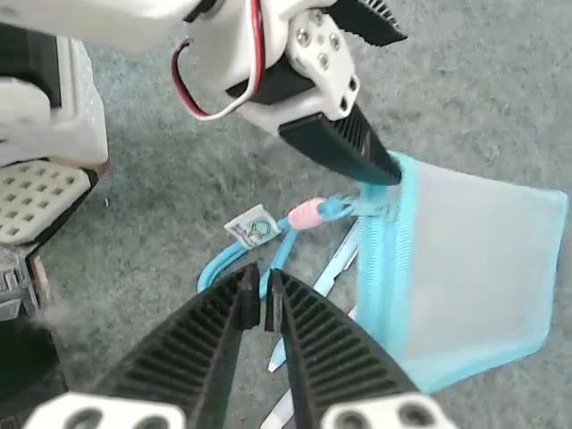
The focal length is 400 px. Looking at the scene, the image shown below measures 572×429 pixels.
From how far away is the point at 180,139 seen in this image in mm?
277

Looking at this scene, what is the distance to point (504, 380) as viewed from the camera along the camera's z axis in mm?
313

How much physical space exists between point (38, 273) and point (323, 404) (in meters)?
0.231

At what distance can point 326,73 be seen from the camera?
13.0 centimetres

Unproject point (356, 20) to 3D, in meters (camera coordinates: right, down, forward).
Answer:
(0.030, -0.095, 0.198)

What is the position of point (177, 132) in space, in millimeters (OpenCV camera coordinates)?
(-81, -56, 277)

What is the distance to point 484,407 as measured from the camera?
1.003 feet

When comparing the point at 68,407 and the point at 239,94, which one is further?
the point at 239,94

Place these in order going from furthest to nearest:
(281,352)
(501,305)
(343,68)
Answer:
(501,305)
(281,352)
(343,68)

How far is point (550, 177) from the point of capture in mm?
357

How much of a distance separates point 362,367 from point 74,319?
0.218m

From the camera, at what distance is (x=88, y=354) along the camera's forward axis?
0.246 meters

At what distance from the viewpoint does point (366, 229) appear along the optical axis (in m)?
0.209

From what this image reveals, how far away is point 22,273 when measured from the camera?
0.242m

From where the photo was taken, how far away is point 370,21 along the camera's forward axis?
0.198 m

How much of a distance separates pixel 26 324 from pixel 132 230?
0.260 ft

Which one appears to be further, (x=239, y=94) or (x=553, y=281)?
(x=553, y=281)

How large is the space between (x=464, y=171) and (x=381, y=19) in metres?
0.178

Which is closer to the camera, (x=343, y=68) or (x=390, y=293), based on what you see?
(x=343, y=68)

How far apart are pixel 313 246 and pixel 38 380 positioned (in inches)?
7.28

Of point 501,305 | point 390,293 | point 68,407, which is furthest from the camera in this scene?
point 501,305

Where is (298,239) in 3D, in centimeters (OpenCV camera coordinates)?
(0.2, 1.8, 28.8)

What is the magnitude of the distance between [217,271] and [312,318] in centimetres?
17.0
